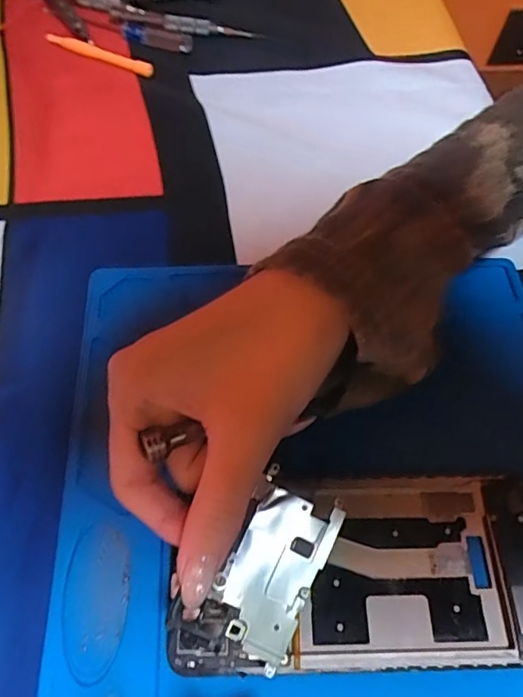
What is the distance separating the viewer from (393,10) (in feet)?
1.484

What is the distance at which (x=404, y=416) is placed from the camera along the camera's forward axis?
0.243m

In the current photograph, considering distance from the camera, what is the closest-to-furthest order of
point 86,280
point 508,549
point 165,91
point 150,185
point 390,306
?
point 390,306
point 508,549
point 86,280
point 150,185
point 165,91

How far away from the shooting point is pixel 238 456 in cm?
17.0

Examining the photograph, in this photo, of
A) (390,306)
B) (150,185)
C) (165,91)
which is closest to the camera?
(390,306)

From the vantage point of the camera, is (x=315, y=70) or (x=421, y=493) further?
(x=315, y=70)

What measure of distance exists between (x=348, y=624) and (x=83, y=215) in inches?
9.71

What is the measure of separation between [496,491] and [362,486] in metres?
0.056

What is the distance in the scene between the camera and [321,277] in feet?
0.562

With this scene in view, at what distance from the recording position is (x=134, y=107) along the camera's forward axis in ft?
1.147

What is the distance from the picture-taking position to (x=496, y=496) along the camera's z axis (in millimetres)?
222

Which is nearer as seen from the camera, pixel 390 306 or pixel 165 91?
pixel 390 306

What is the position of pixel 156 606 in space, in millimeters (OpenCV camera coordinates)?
(-41, 100, 202)

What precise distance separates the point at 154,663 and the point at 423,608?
0.104 meters

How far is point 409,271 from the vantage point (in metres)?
0.192

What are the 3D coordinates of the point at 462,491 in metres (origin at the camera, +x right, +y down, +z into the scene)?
(0.086, 0.061, 0.224)

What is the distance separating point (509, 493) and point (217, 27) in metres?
0.363

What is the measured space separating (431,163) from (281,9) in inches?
10.75

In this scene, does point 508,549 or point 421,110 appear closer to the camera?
point 508,549

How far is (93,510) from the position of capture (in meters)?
0.217

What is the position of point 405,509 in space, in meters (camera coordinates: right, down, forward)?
(0.061, 0.068, 0.221)

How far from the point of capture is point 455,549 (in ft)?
0.702

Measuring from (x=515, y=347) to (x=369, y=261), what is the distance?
13.0cm
